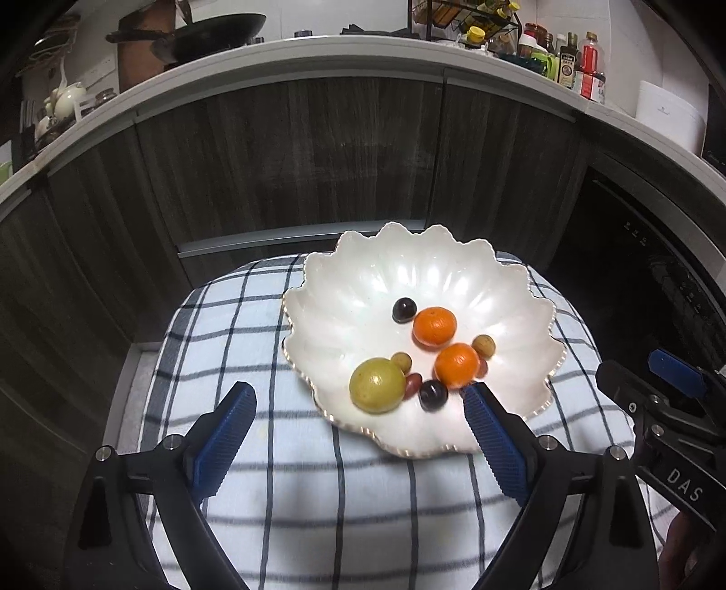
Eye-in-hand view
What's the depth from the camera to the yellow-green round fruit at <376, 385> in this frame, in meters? Close to 0.222 meters.
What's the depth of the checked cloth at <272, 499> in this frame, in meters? Close to 0.190 meters.
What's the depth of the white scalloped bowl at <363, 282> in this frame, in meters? Close to 0.343 meters.
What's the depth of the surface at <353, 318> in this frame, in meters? Close to 0.323 meters.
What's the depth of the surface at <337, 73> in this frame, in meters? Close to 0.341 meters.
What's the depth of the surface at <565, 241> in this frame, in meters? Close to 0.585 meters.
